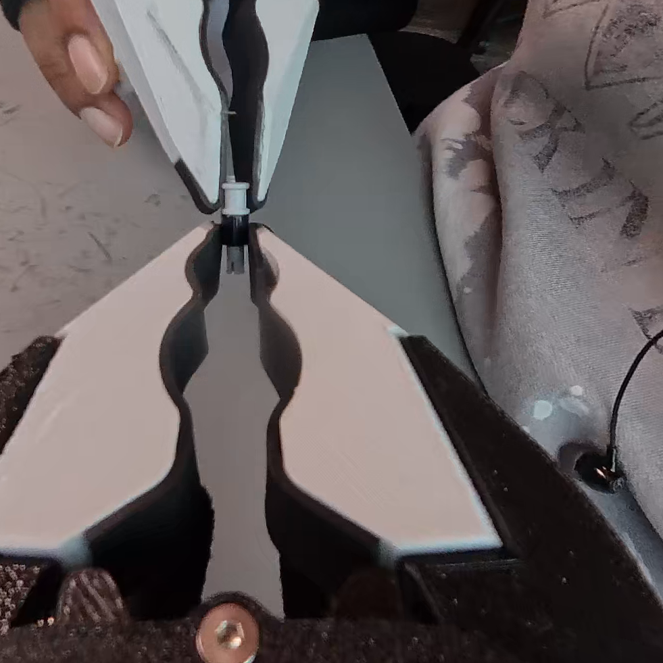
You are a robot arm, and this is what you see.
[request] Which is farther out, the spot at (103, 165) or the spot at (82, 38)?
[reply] spot at (103, 165)
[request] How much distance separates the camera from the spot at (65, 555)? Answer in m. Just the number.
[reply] 0.061
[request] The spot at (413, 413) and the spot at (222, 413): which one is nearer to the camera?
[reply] spot at (413, 413)
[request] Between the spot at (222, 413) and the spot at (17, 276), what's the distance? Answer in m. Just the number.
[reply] 0.091
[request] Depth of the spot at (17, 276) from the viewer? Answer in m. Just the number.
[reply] 0.185
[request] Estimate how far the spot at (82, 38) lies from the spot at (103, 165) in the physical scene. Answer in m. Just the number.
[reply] 0.094
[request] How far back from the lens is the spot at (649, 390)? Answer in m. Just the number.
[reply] 0.207
